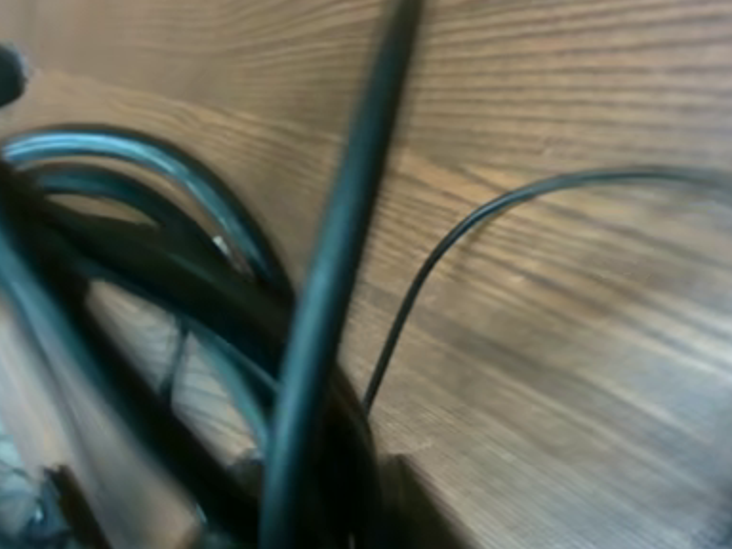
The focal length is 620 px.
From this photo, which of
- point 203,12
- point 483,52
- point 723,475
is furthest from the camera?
point 203,12

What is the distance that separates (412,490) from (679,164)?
0.657 ft

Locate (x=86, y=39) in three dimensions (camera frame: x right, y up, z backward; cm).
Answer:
(-30.5, 25.7, -65.5)

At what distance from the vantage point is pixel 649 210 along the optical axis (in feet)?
0.78

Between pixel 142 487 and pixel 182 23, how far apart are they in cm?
37.8

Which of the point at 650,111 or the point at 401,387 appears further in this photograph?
the point at 401,387

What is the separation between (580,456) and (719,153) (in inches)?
4.94

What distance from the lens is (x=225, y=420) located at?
0.41m

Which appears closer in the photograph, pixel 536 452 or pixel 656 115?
pixel 656 115

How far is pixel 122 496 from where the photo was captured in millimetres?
499

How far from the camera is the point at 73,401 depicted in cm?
58.6

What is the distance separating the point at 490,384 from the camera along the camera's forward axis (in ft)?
0.92

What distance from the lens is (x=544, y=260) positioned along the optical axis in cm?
26.7

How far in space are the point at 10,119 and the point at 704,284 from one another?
87.9 centimetres

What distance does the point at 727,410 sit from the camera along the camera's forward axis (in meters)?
0.22

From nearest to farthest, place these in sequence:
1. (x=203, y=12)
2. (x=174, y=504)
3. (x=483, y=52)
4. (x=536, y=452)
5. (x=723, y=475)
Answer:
(x=723, y=475), (x=536, y=452), (x=483, y=52), (x=174, y=504), (x=203, y=12)

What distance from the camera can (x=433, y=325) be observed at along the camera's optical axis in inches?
11.97

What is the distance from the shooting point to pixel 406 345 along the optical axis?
314mm

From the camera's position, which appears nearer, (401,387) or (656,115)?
(656,115)

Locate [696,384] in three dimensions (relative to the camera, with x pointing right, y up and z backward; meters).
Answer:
(0.117, -0.039, -0.223)

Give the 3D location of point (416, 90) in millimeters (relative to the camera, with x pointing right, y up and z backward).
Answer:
(26, 97, -323)

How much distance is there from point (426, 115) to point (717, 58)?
0.439 feet

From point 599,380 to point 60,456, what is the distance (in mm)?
540
